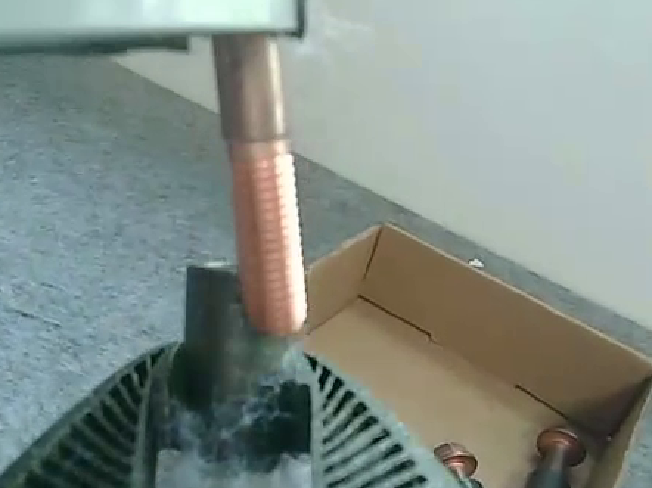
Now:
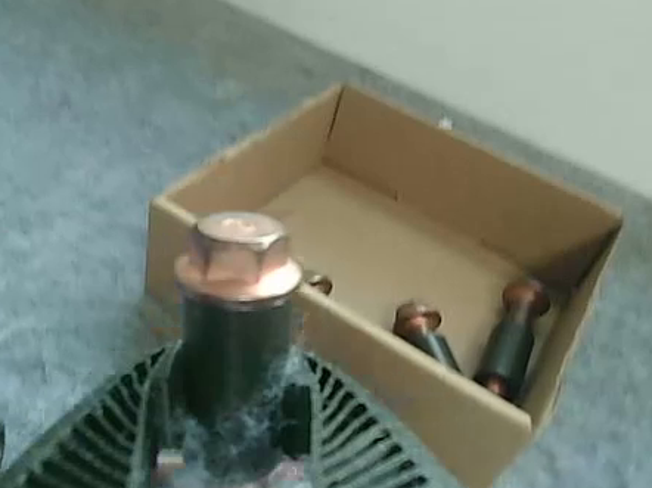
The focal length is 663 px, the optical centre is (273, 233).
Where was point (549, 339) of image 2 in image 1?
out of view
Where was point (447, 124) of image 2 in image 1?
[478, 263]
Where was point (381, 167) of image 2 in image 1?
[416, 305]
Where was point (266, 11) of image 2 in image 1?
[306, 149]
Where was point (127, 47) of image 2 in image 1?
[178, 181]
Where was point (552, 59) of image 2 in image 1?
[580, 207]
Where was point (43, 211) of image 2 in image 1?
[94, 336]
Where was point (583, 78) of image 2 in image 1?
[611, 227]
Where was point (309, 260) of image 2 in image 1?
hidden
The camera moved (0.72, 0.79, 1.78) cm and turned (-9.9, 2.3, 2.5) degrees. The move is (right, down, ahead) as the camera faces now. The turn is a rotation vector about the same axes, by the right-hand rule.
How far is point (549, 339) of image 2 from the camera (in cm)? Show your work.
Same point in image 1: out of view, so can't triangulate
Estimated depth ~ 29.0 cm
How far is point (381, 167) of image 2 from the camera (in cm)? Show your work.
Same point in image 1: (416, 305)
Lens distortion: small
With the camera's turn undone = (416, 305) rotated by (9.9, -2.3, -2.5) degrees = (388, 184)
Disparity in y = 184 - 167 = 17 px
Pixels from centre = 184 - 233 = -49 px
Depth = (focal length * move down - pixels from centre * move ahead) / disparity = (663 * 0.79 - (-49) * 1.78) / 17 = (523.77 - (-87.22)) / 17 = 610.99 / 17 = 35.9 cm
